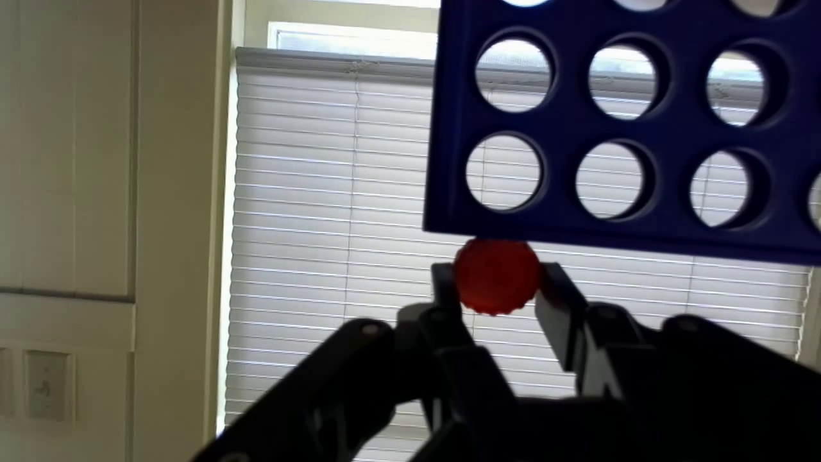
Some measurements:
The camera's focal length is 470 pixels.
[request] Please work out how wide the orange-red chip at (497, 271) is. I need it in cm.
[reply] A gripper closing on the orange-red chip at (497, 271) needs an opening of about 2.9 cm.
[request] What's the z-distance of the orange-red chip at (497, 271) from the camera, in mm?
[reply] The orange-red chip at (497, 271) has a depth from the camera of 157 mm.
